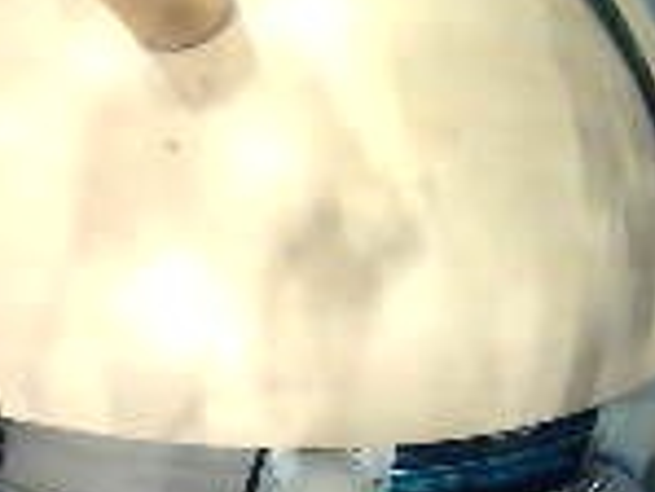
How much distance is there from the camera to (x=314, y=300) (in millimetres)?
294

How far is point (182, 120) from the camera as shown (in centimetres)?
27.5

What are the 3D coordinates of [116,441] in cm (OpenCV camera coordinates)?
(-72.0, 75.4, 92.0)

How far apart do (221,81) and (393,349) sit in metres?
0.281

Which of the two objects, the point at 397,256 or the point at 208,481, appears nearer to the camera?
the point at 397,256

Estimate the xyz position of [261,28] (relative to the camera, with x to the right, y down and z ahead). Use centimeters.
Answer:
(-4.1, -20.3, 28.4)

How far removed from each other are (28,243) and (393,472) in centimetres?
49.8

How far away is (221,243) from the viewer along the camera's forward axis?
0.282 m

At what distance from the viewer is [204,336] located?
11.11 inches

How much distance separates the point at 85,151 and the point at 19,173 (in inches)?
3.71

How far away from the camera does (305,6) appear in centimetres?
28.9

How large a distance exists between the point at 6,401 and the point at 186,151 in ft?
1.306

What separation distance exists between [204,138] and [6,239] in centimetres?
25.9

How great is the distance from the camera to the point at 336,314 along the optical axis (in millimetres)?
297

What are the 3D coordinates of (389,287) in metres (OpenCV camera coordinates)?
(0.053, 0.034, 0.302)

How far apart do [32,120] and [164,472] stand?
1.254 meters

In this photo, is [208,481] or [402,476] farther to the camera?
[208,481]

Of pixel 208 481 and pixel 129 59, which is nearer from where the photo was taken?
pixel 129 59

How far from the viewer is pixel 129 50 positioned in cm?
26.6

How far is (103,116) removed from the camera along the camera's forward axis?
0.263m

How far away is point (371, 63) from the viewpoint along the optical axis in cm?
29.7

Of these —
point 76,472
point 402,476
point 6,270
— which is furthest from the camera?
point 76,472

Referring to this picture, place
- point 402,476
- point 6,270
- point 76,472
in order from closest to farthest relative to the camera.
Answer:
point 6,270, point 402,476, point 76,472
